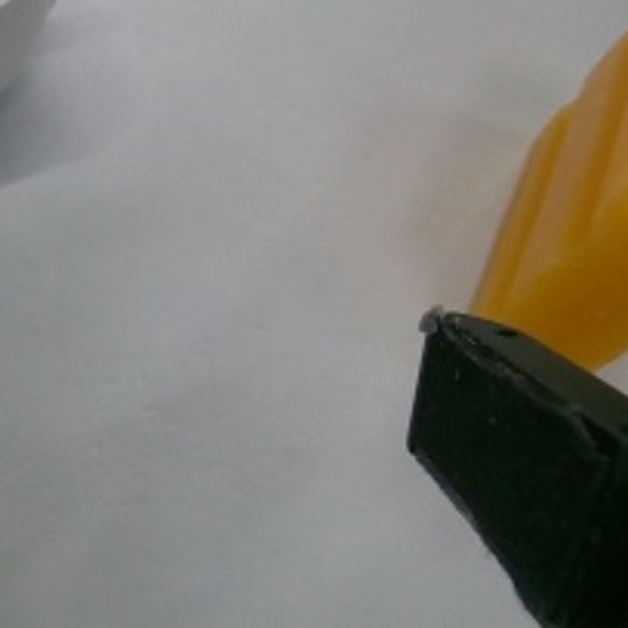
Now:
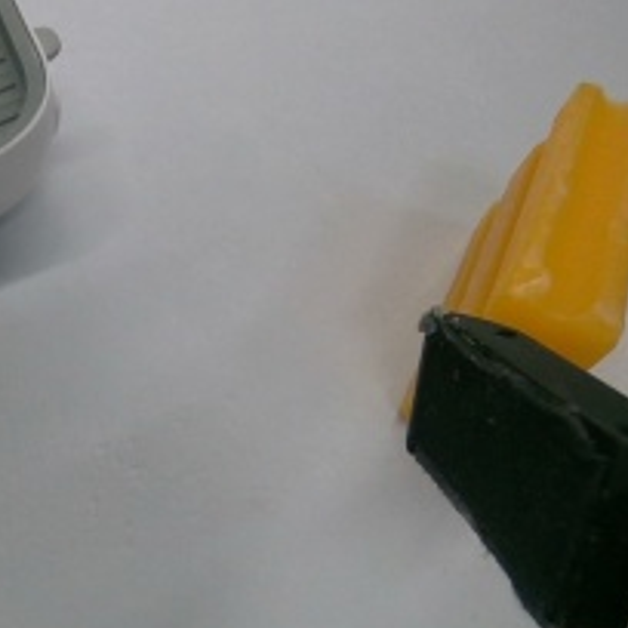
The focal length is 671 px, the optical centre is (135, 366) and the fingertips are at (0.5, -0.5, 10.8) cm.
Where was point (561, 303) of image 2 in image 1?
out of view
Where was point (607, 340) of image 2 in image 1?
out of view
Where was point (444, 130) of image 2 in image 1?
[497, 27]
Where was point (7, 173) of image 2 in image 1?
out of view
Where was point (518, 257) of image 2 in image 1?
out of view
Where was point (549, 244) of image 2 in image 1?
out of view
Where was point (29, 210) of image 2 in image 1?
[19, 100]
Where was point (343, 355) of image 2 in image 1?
[388, 281]
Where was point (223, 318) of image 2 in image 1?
[249, 235]
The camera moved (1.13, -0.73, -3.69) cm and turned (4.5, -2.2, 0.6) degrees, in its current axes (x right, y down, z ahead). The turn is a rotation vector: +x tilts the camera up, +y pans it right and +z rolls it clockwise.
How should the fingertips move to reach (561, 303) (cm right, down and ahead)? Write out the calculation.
Same point in image 1: out of view, so can't triangulate
Depth by eye ≈ 16.5 cm
Right of the camera = (x - centre x) * depth / focal length = (561 - 135) * 16.5 / 671 = 10.5 cm
Down from the camera = (y - centre y) * depth / focal length = (303 - 366) * 16.5 / 671 = -1.5 cm
From the fingertips = (right, down, depth) - fingertips = (10.5, -1.5, 16.5) - (0.5, -0.5, 10.8) = (10.0, -1.0, 5.7) cm
Would closing now pinch that exact spot? no
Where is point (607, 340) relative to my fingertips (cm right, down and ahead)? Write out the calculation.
Same point in image 1: out of view, so can't triangulate
Depth by eye ≈ 16.3 cm
Right of the camera ≈ 11.6 cm
Down from the camera ≈ -0.7 cm
From the fingertips = (right, down, depth) - fingertips = (11.6, -0.7, 16.3) - (0.5, -0.5, 10.8) = (11.1, -0.2, 5.5) cm
Would closing now pinch that exact spot? no
